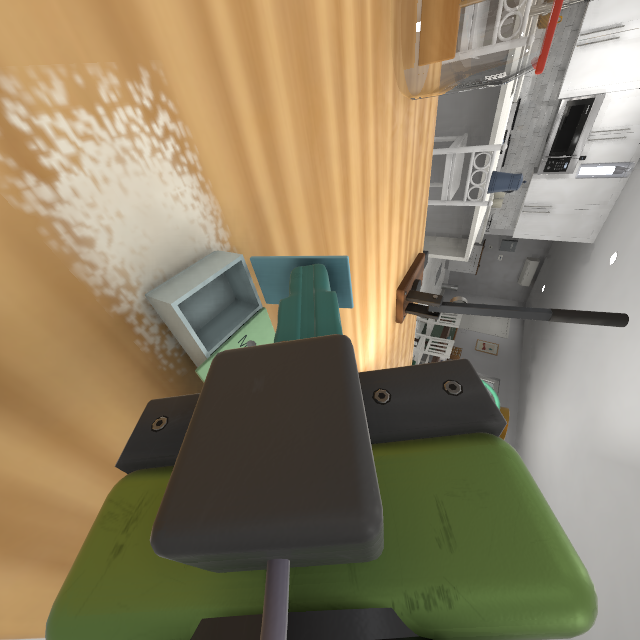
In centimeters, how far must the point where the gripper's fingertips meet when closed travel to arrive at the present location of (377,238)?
29.6

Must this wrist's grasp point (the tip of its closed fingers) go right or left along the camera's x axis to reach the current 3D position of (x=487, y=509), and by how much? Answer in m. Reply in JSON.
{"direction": "right", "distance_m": 0.035}

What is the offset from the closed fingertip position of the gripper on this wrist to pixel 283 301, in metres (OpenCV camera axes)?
(-0.012, 0.012, -0.033)

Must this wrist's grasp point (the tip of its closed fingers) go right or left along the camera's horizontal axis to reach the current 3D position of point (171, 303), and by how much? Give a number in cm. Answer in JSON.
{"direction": "left", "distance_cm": 6.9}

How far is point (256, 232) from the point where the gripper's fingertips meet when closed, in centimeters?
7.7

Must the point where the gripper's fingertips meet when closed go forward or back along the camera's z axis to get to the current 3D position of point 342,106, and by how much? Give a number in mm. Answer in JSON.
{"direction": "forward", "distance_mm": 99}

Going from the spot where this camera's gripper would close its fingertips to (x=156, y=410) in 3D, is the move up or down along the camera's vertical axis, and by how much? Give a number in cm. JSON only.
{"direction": "down", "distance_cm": 4.7}

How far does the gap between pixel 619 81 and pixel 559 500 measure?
481.0cm

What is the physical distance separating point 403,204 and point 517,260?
888.9cm

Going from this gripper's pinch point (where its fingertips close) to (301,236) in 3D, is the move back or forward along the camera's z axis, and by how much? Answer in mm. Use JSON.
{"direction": "forward", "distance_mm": 92}

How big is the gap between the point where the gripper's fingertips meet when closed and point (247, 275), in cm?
4.4

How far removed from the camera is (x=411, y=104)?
40.5 cm

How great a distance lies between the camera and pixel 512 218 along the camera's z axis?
4.595 meters

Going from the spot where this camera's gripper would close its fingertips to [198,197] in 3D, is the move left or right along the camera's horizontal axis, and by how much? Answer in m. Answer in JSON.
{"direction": "left", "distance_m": 0.067}

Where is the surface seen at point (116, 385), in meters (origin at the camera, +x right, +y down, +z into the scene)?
(-0.110, 0.035, 0.142)

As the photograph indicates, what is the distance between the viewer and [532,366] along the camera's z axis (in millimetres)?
5460

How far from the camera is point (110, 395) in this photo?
141mm

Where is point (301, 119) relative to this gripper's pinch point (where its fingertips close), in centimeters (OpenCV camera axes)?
(-1.0, -14.2, 5.6)

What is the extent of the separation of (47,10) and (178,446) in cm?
15.7

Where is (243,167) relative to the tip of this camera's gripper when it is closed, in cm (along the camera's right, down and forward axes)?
(-4.7, -8.2, 2.1)
